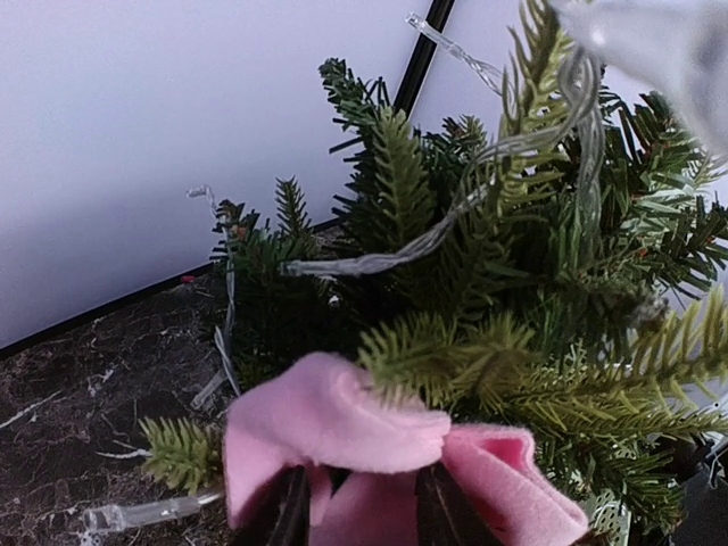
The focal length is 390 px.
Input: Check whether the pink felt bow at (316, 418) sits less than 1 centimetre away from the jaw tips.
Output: no
